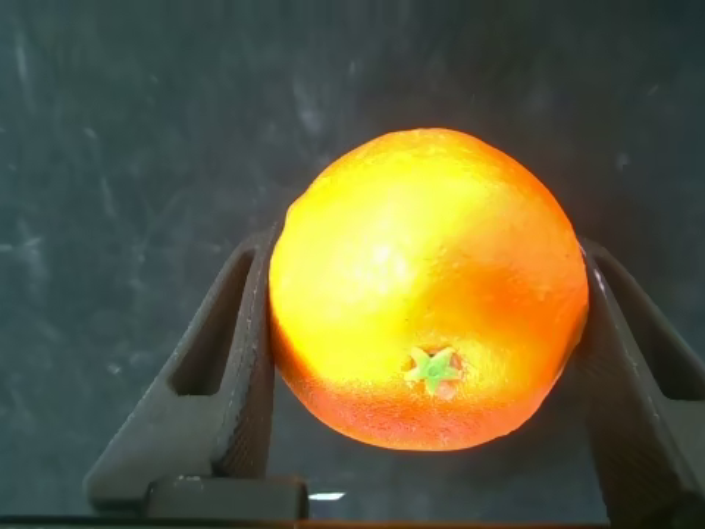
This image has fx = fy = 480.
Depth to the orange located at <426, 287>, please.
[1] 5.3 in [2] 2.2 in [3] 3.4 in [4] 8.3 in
3
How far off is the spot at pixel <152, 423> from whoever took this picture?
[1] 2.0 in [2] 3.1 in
2
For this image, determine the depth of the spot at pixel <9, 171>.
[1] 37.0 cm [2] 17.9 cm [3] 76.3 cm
2
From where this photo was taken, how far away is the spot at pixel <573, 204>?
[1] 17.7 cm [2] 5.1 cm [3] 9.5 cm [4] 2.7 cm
1
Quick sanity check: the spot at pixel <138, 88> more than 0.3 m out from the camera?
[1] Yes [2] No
2
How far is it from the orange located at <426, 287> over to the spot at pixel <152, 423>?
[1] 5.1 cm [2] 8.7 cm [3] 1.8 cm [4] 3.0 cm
1
